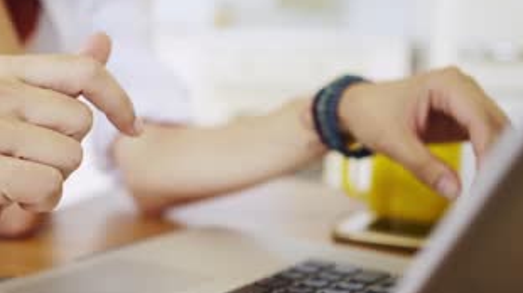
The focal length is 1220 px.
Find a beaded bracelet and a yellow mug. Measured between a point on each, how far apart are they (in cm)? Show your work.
Beaded bracelet: at (333, 120), depth ~ 92.9 cm
Yellow mug: at (397, 186), depth ~ 98.8 cm
Offset in the image plane ~ 7.9 cm
Depth offset = 98.8 - 92.9 = 5.9 cm
Distance = sqrt(offset in the image plane**2 + depth offset**2) = sqrt(7.9**2 + 5.9**2) = 9.9 cm
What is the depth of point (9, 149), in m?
0.676
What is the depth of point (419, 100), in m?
0.867
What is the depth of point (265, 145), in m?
0.996
